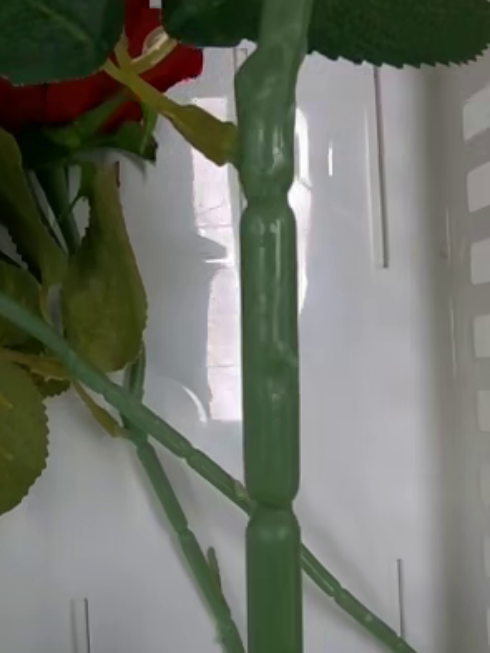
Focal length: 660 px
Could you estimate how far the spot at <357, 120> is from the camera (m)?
~0.230 metres
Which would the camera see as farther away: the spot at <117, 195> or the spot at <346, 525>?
the spot at <346, 525>
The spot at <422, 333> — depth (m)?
~0.229 metres
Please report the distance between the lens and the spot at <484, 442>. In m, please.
~0.217 metres
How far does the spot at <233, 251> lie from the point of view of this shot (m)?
~0.216 metres
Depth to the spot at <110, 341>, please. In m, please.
~0.177 metres
